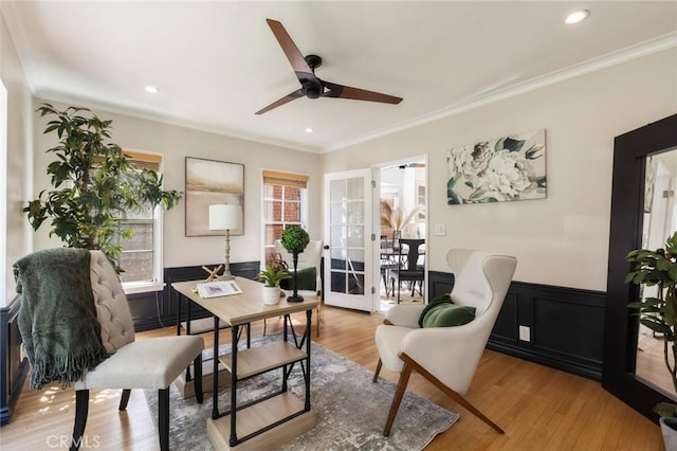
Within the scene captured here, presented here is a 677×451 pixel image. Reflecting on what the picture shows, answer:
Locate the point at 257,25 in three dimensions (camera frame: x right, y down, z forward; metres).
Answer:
(-0.53, -1.30, 1.96)

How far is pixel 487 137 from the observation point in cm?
305

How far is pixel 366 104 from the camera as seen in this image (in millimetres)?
3223

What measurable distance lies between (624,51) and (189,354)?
3.63 metres

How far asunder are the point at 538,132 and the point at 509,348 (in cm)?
201

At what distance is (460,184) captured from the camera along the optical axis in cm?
325

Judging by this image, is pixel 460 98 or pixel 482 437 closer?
pixel 482 437

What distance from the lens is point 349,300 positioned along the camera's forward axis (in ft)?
14.4

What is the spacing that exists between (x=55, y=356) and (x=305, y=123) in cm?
323

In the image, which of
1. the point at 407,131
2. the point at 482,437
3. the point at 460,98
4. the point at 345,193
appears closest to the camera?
the point at 482,437

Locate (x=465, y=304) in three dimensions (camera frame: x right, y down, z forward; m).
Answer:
(0.93, 0.57, 2.18)

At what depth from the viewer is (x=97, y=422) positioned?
6.05ft

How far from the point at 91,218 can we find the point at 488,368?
3.62m

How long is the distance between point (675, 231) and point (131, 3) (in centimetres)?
338

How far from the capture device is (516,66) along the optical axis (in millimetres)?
2461

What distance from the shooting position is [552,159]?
262 centimetres

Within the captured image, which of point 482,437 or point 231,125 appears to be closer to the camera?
point 482,437

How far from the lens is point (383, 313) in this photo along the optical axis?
4242 mm

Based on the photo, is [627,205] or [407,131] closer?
[627,205]

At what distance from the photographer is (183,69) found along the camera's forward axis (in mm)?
2500

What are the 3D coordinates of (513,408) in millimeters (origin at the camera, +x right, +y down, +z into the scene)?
(1169, 1219, 2008)

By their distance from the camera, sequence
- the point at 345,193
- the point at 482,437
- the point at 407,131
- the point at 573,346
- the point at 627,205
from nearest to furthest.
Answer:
1. the point at 482,437
2. the point at 627,205
3. the point at 573,346
4. the point at 407,131
5. the point at 345,193

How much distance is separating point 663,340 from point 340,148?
4074 millimetres
